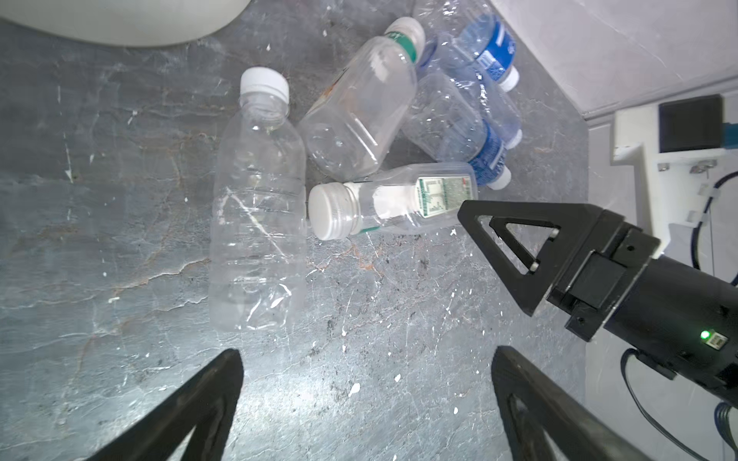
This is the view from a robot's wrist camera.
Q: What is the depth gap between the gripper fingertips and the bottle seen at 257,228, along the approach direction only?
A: 74 millimetres
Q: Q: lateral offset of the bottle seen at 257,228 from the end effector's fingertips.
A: 64 millimetres to the left
